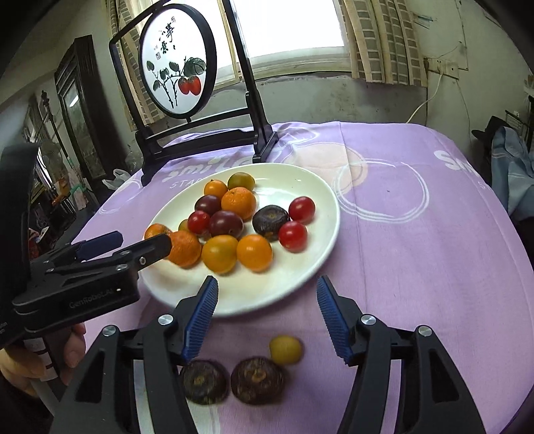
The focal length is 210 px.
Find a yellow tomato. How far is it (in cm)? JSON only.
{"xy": [285, 349], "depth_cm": 13.6}
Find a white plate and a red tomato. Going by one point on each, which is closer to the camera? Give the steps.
White plate: at (300, 186), depth ≈ 28.4 cm
Red tomato: at (199, 222), depth ≈ 23.6 cm
Comparison: 23.6 < 28.4
Closer to the camera: red tomato
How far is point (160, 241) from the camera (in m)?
0.14
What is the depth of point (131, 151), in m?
1.30
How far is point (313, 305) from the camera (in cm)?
17.6
